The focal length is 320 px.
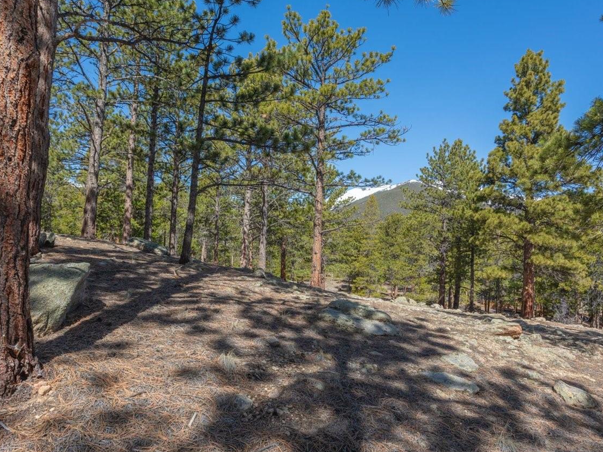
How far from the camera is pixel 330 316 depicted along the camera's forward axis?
4.82 m

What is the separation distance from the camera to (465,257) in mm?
18631

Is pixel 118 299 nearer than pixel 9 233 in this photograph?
No

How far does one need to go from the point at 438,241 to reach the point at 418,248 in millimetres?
9759

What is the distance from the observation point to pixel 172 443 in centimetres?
200

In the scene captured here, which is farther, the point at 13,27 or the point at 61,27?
the point at 61,27

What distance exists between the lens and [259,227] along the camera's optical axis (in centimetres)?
1742

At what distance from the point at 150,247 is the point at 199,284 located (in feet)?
17.6

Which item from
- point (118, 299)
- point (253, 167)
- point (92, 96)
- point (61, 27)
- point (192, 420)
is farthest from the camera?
point (253, 167)

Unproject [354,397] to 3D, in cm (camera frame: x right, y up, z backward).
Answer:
(48, -155, -281)

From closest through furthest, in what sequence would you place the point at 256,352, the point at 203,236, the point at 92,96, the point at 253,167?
the point at 256,352, the point at 92,96, the point at 253,167, the point at 203,236

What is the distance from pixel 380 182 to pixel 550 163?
7563mm

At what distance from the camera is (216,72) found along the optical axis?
300 inches

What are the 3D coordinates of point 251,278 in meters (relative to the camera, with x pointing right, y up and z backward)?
(-1.15, -1.25, -7.55)

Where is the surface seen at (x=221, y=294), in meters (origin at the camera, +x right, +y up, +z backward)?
(-1.31, -1.13, -5.28)

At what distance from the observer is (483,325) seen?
6281 mm

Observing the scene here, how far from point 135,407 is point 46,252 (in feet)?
16.9

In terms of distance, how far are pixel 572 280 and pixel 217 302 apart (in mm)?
13147

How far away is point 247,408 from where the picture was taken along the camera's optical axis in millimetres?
2447

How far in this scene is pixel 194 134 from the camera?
38.5 ft

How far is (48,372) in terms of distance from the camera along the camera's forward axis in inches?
95.1

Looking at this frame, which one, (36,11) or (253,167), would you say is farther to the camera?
(253,167)

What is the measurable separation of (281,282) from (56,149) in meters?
12.5
